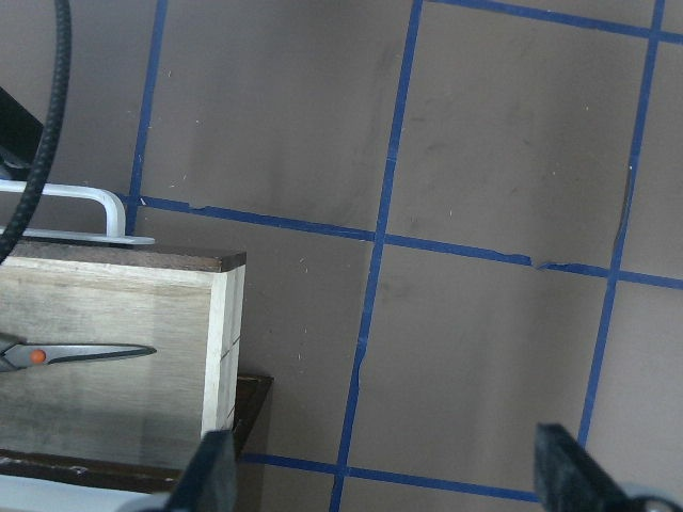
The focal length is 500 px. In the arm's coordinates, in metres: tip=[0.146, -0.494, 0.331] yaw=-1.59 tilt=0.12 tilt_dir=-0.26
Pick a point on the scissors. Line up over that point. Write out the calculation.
Scissors: pixel (19, 354)
Where the gripper would land: (350, 318)
Offset right in the image ≈ -0.251 m
Offset up in the image ≈ -0.007 m
Image right, in the arm's axes = (cos(yaw), sin(yaw)) = (cos(-1.59), sin(-1.59)) = (-0.019, -1.000)
Image up, in the arm's axes = (-sin(yaw), cos(yaw)) = (1.000, -0.019)
Move = offset right * image right + offset up * image up = -0.251 * (-0.019, -1.000) + (-0.007) * (1.000, -0.019) = (-0.002, 0.251) m
Goal = tip + move = (0.146, -0.494) + (-0.002, 0.251) = (0.144, -0.243) m
Length of the move = sqrt((-0.002)^2 + 0.251^2) = 0.251 m
Lined up to begin with (within 0.02 m)? 0.251 >= 0.02, so no
